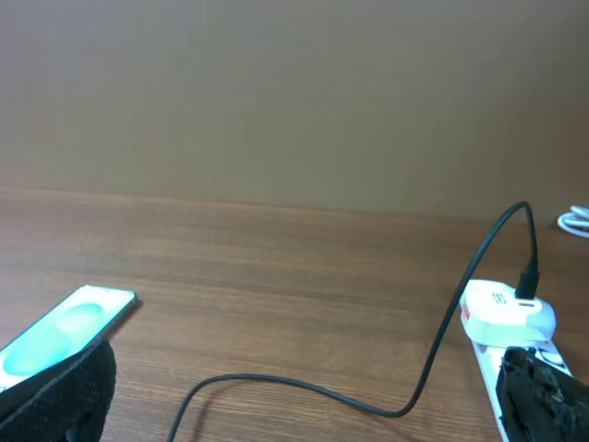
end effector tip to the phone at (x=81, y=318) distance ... 358 mm
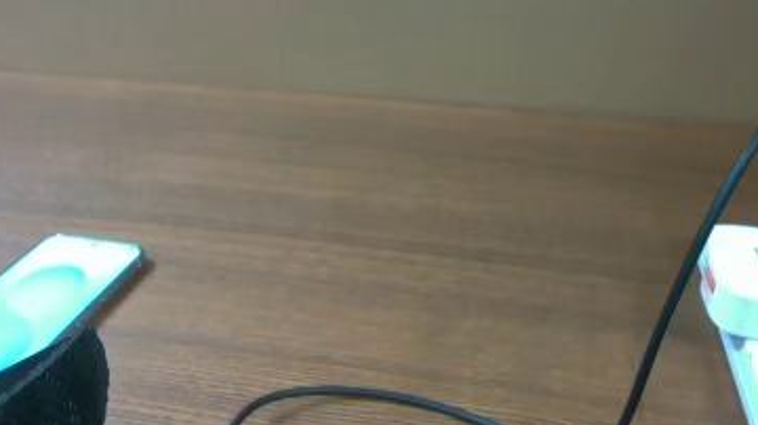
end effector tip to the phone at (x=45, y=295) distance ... 356 mm
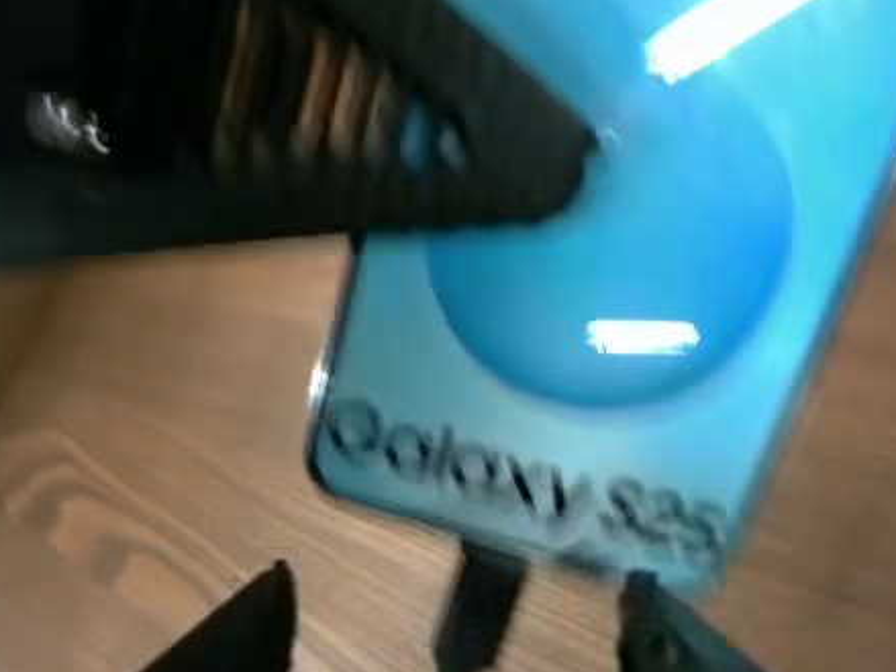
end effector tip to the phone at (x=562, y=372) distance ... 37 mm
